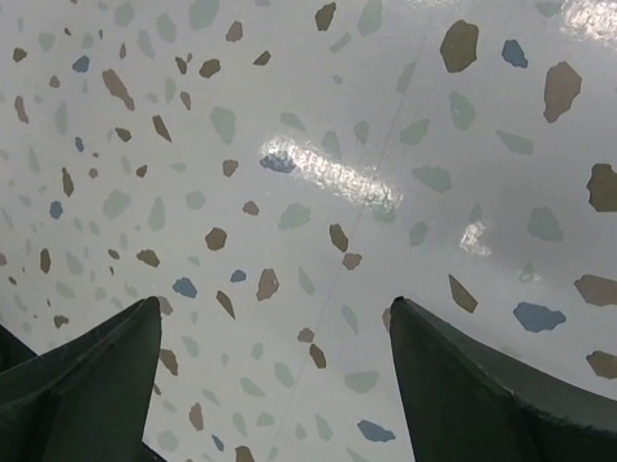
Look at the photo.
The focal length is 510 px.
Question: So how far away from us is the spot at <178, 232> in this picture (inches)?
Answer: 12 inches

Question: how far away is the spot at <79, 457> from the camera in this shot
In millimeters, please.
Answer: 84 millimeters

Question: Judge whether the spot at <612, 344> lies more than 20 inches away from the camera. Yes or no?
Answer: No

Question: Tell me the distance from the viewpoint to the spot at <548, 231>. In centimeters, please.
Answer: 20 centimeters

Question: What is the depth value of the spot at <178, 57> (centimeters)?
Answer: 27 centimeters

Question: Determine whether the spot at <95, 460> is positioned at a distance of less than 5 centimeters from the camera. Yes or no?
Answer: No

